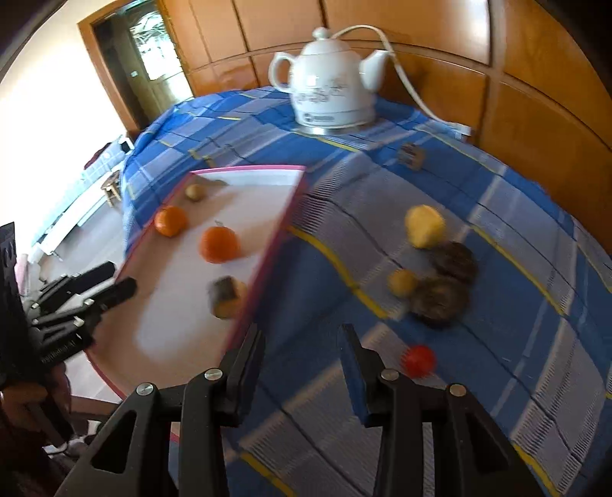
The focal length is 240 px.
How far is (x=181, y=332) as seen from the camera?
0.655ft

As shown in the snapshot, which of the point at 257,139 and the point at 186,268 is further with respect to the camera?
the point at 257,139

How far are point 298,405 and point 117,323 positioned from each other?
0.236 m

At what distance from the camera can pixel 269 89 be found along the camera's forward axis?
60.7 cm

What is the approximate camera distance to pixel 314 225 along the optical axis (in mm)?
225

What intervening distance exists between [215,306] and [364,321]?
12.1cm

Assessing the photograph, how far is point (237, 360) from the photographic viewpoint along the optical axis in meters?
0.084

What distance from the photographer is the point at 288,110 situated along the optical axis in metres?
0.439

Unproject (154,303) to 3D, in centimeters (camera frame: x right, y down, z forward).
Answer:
(-16.5, 4.1, 22.5)

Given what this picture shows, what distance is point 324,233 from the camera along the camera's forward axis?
0.705 feet

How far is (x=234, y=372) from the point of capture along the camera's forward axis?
77 millimetres

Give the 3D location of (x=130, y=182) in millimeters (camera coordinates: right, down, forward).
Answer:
(-434, -213, 453)

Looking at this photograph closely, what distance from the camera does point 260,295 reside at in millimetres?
198

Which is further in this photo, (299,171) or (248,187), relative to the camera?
(248,187)

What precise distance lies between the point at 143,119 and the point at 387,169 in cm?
438.2

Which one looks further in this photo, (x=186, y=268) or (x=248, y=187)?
(x=248, y=187)

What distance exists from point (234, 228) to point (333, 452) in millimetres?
243

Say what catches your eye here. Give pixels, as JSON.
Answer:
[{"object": "tabletop", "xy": [516, 344]}]
